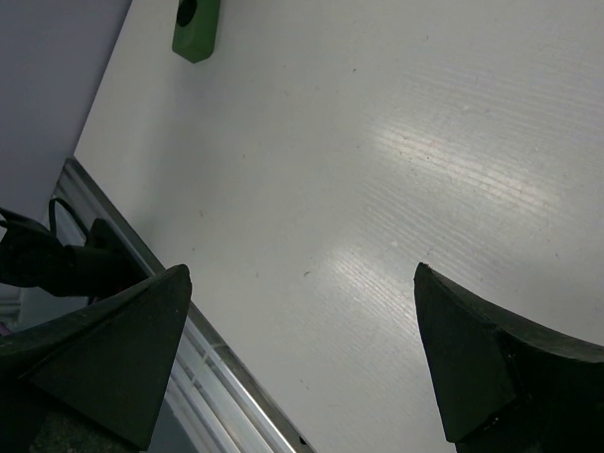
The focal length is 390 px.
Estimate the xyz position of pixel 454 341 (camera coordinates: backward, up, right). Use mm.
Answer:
(-103, -31, 41)

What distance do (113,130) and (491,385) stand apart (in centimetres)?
64.2

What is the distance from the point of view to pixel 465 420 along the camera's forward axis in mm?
95

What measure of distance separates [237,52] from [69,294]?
340 millimetres

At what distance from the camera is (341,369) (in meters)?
0.30

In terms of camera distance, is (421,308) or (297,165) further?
(297,165)

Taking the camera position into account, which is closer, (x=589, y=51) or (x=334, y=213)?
(x=589, y=51)

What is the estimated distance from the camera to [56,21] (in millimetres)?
593

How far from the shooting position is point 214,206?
16.64 inches

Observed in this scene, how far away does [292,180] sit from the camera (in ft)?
1.18

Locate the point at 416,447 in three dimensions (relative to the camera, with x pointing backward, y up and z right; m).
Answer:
(-0.254, -0.146, 0.076)

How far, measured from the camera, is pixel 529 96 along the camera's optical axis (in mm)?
242

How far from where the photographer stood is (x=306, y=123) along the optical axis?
0.36 m

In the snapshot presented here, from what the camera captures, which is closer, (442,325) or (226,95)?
(442,325)

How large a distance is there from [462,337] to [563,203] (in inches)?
6.81

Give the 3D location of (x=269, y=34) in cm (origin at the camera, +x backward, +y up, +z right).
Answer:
(-40.8, 20.1, -3.4)

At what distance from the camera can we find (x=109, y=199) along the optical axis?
577mm

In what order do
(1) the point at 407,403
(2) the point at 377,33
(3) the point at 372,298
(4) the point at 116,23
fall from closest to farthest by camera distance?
(1) the point at 407,403 < (3) the point at 372,298 < (2) the point at 377,33 < (4) the point at 116,23

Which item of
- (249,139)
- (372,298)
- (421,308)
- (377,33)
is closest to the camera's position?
(421,308)

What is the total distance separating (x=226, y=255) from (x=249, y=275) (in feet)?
0.13

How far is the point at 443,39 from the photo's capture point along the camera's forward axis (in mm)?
284

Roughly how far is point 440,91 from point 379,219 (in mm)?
102

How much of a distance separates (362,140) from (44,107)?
1.890 feet
